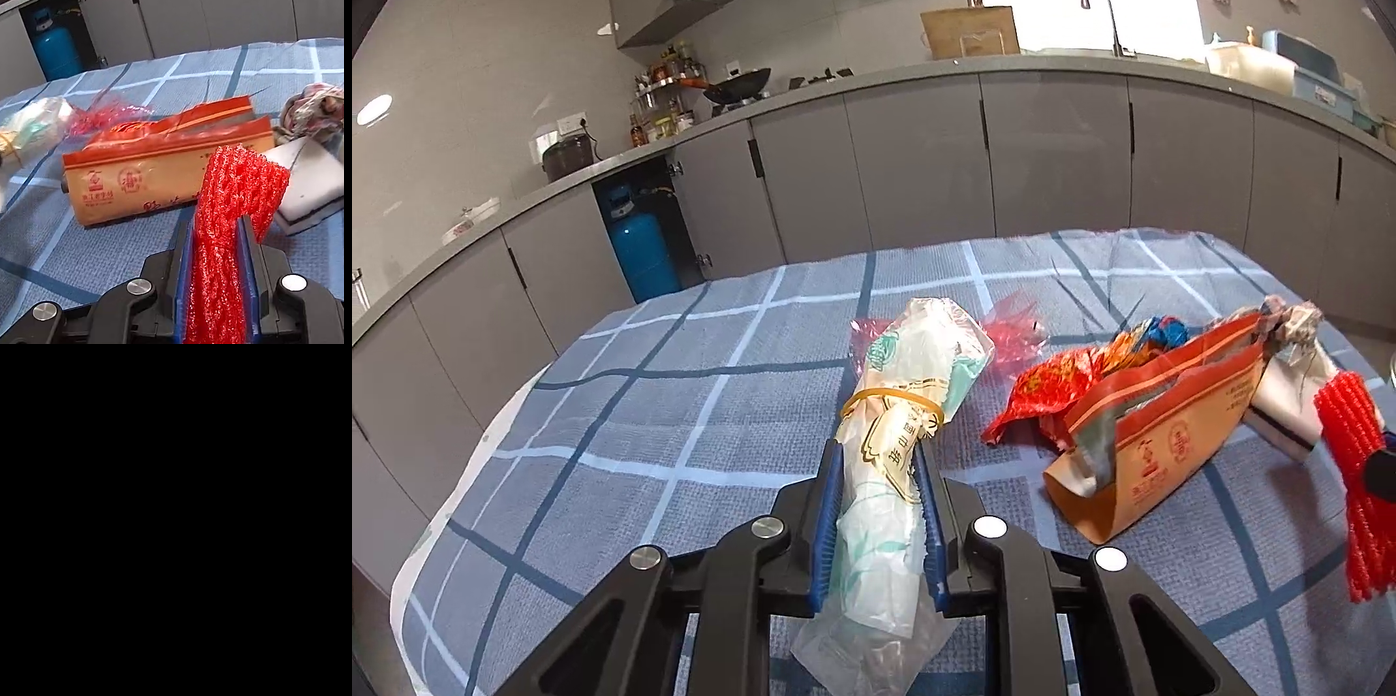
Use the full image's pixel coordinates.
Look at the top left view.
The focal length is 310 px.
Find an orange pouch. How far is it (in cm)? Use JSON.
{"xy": [165, 172], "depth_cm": 21.9}
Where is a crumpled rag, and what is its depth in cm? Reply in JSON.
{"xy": [320, 106], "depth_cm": 19.3}
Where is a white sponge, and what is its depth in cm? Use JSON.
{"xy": [310, 181], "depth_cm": 18.2}
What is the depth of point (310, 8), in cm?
104.3
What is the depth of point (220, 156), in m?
0.147
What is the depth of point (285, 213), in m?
0.176
